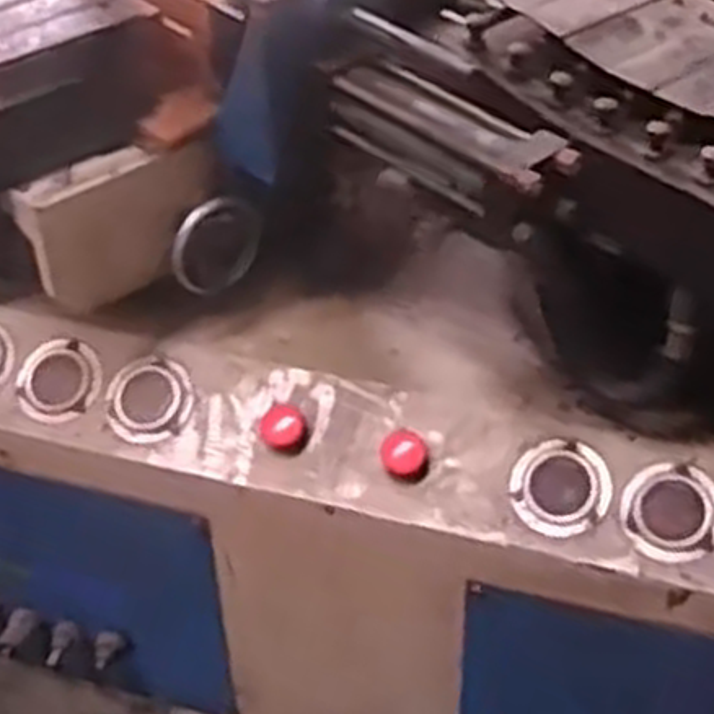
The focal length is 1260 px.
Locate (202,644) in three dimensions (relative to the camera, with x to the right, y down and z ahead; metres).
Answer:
(-0.169, 0.316, 1.389)

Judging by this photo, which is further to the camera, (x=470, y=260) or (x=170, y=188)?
(x=470, y=260)

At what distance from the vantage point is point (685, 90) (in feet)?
3.235

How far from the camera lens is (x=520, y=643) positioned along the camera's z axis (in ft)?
3.971

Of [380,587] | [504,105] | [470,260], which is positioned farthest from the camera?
[470,260]

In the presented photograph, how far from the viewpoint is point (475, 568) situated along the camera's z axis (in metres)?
1.157

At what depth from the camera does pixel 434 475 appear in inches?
46.22

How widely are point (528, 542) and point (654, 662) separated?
178mm

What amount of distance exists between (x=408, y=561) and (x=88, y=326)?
1.387 ft

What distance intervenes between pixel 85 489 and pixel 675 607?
587mm

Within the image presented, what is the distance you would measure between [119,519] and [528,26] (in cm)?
64.5

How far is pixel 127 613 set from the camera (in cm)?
140.8

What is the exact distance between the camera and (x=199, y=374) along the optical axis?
4.127 feet

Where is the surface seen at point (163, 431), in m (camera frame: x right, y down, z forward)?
(-0.189, 0.072, 1.234)

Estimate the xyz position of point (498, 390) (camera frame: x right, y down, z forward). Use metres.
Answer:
(0.134, 0.032, 1.199)

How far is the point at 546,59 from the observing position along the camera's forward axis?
3.432 ft

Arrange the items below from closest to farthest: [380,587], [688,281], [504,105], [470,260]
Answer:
[504,105] → [688,281] → [380,587] → [470,260]

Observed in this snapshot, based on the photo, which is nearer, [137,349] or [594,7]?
[594,7]

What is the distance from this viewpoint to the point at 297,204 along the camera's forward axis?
1.233 meters

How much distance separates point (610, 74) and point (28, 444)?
0.675 m

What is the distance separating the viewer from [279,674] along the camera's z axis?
1.407m

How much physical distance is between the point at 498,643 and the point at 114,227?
53.6 cm
